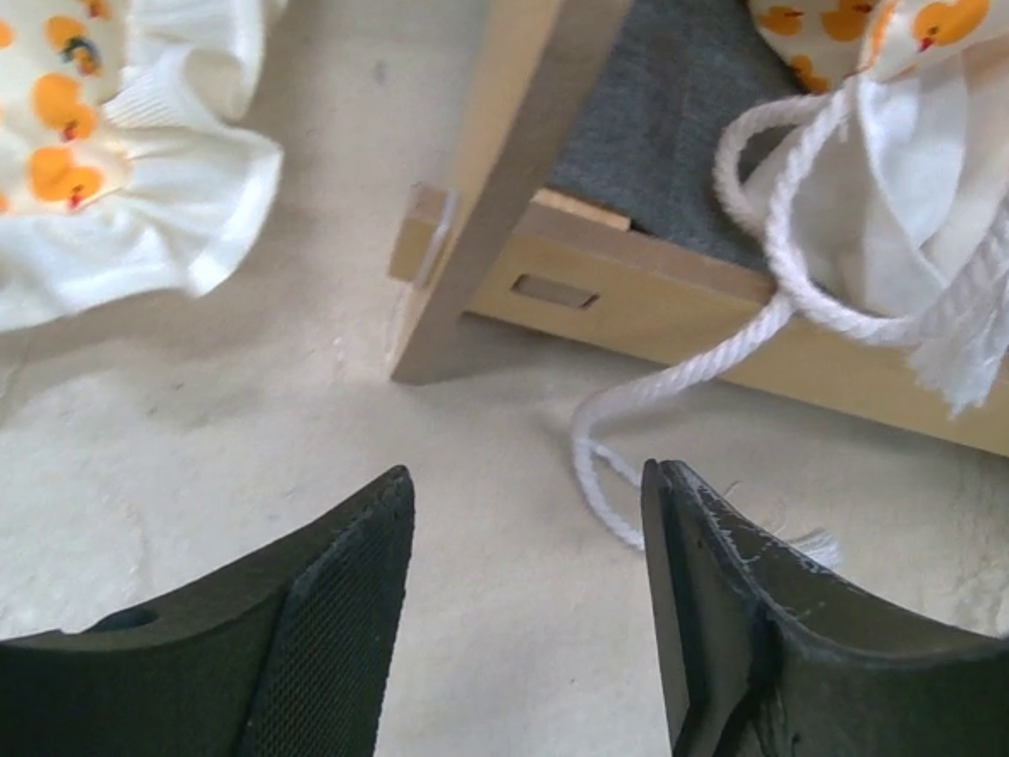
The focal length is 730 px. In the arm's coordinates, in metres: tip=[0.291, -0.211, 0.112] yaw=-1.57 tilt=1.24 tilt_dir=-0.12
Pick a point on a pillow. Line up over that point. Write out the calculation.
Pillow: at (58, 184)
Spot straight below the gripper: (447, 538)
Gap right in the picture ≈ -0.112 m
Gap up in the picture ≈ 0.072 m
Picture right, in the arm's axes = (cos(yaw), sin(yaw)) = (cos(-1.57), sin(-1.57)) = (0.001, -1.000)
Picture up, in the arm's axes = (-sin(yaw), cos(yaw)) = (1.000, 0.001)
Move = gap right × picture right + gap up × picture up = -0.112 × (0.001, -1.000) + 0.072 × (1.000, 0.001) = (0.072, 0.112) m
Goal = tip + move = (0.291, -0.211) + (0.072, 0.112) = (0.363, -0.099) m
Distance to move = √(0.072² + 0.112²) = 0.133 m
Lined up to begin with (within 0.02 m)? 0.133 ≥ 0.02, so no
